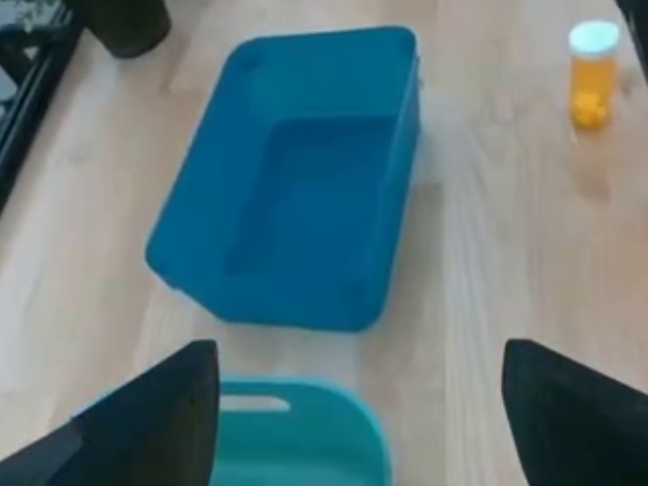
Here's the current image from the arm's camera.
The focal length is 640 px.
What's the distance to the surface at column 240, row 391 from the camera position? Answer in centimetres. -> Approximately 27.6 cm.
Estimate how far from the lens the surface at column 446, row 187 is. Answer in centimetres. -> Somewhere near 40.0 cm.
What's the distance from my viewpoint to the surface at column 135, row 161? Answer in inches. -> Around 19.5 in.
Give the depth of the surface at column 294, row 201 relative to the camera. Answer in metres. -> It's roughly 0.426 m from the lens.
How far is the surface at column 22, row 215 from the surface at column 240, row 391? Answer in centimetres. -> Looks like 30.9 cm.
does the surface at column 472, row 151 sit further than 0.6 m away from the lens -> no
